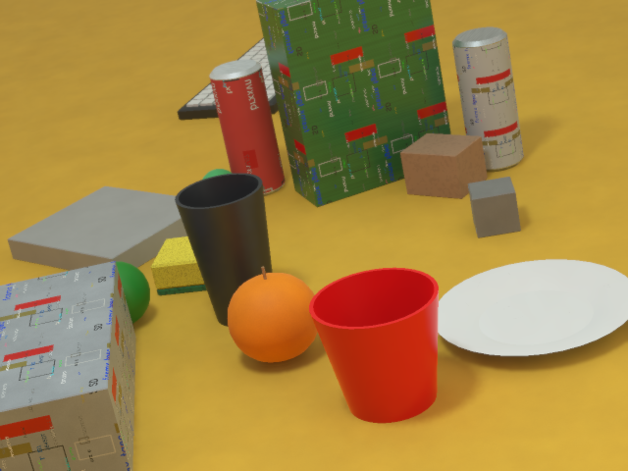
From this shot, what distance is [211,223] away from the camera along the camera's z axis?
109.9 cm

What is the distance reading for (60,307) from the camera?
1068 mm

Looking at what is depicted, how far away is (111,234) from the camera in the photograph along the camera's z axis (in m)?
1.332

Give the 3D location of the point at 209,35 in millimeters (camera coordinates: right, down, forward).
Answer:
(-157, -299, 2064)

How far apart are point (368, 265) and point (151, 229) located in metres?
0.235

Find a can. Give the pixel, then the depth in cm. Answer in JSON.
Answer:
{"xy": [247, 122], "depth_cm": 137.5}

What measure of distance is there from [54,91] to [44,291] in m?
0.884

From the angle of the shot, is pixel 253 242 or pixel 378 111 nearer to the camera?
pixel 253 242

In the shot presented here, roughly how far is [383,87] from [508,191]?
0.203 metres

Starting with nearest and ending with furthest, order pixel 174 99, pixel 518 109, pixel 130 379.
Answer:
1. pixel 130 379
2. pixel 518 109
3. pixel 174 99

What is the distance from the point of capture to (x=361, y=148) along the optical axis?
4.444ft

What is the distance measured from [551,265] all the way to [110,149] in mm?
702

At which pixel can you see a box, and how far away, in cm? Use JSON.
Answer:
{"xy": [101, 231], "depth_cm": 134.4}

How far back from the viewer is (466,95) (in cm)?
133.0

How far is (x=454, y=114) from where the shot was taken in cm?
153.3

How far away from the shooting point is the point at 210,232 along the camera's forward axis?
3.620ft

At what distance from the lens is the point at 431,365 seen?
95.9 cm

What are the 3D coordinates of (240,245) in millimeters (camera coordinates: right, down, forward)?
(-59, 8, 1111)

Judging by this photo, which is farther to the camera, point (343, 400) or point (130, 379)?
point (130, 379)
